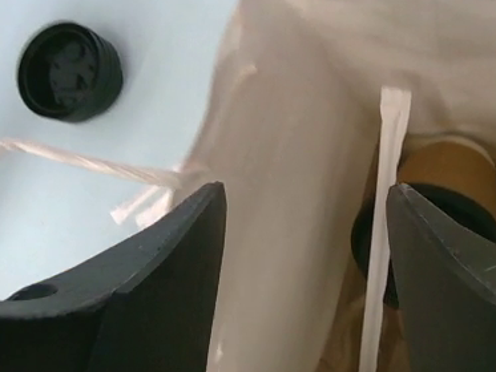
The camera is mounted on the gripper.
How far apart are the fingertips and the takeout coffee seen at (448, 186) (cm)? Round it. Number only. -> 15
